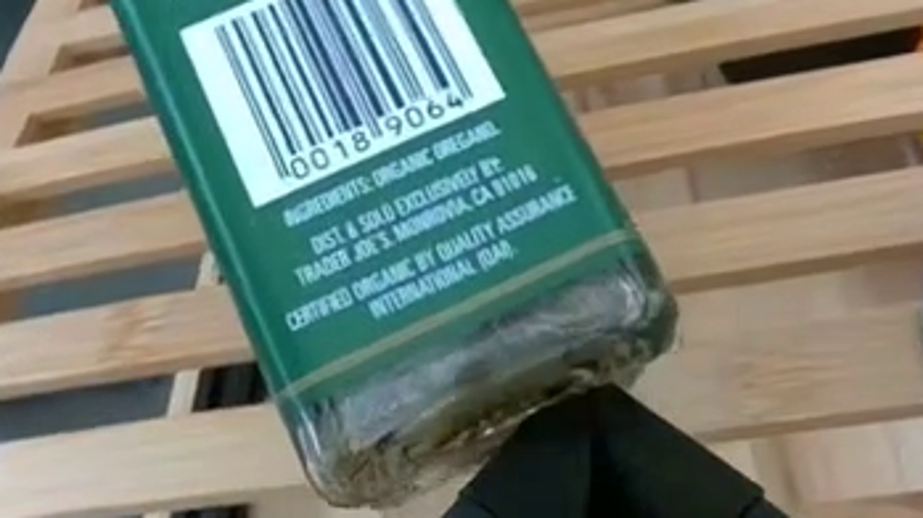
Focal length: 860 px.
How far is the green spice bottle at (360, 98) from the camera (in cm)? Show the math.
Real size ≈ 4.5 cm
Opposite edges: (184, 174), (522, 29)
Apparent size = √((522 - 184)² + (174 - 29)²) = 368 px
Distance from the camera = focal length · real size / apparent size = 860 · 4.5 / 368 = 10.5 cm
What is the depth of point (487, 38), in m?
0.105
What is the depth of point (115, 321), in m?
0.152
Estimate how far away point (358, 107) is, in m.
0.103
